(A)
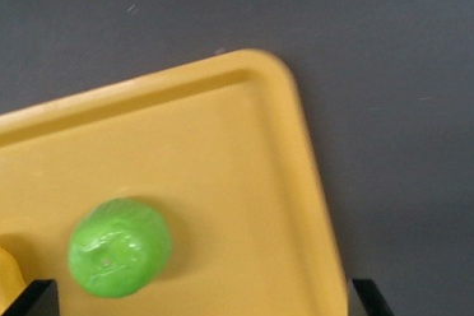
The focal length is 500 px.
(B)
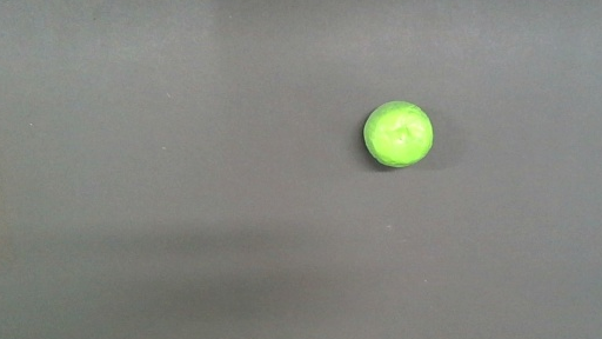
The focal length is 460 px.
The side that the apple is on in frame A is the left.
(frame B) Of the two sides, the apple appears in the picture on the right.
